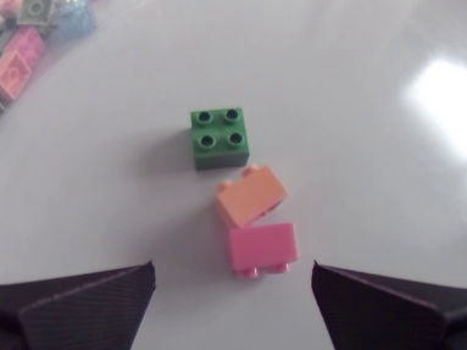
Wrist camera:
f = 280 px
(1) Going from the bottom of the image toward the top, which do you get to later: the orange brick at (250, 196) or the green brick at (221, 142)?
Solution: the green brick
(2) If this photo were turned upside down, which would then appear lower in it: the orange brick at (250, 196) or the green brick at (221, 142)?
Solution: the green brick
